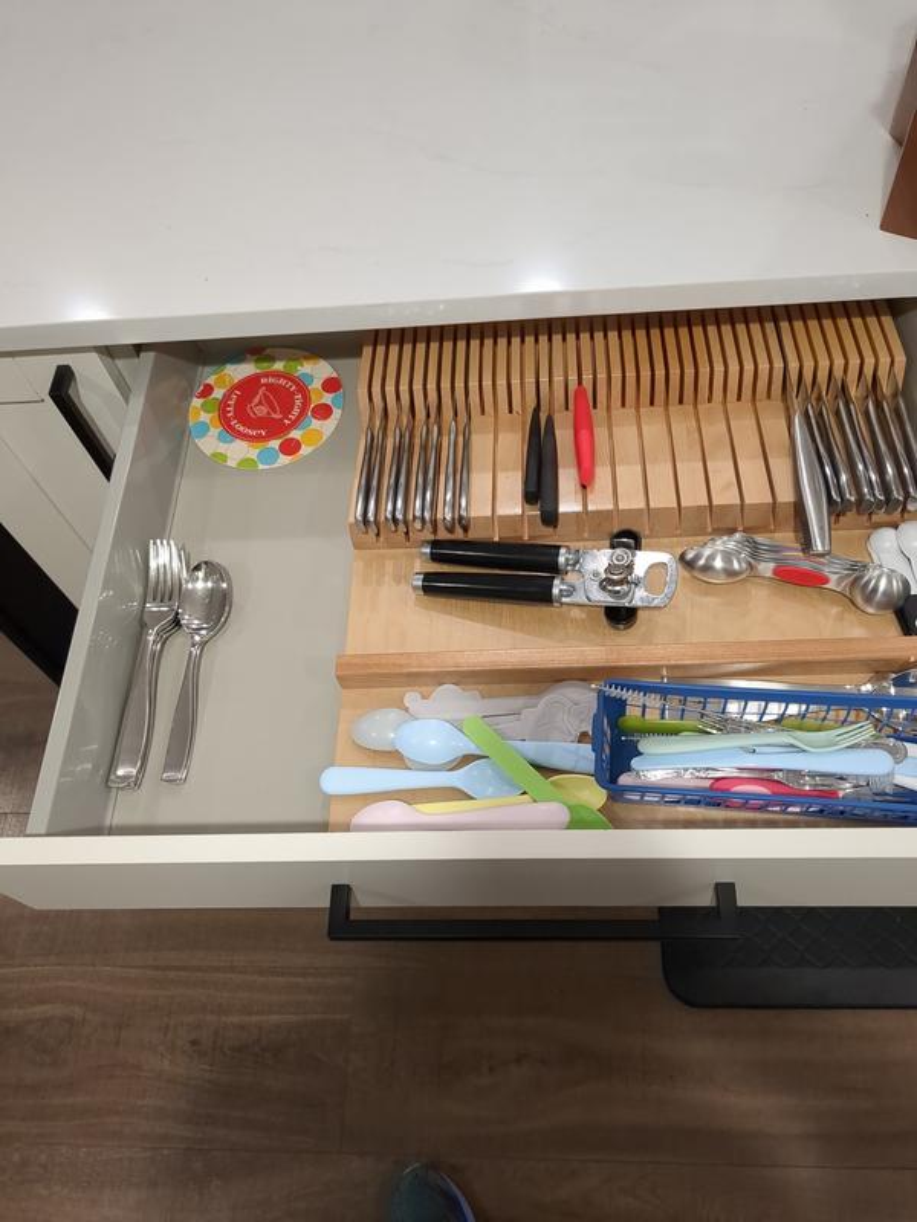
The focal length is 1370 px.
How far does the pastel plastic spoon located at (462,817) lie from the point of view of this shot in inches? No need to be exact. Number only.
39
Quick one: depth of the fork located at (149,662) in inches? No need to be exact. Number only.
43
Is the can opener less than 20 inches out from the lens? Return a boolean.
False
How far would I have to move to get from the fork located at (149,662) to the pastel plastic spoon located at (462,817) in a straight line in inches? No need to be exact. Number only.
12
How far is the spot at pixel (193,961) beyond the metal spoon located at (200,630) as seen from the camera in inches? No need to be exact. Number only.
13
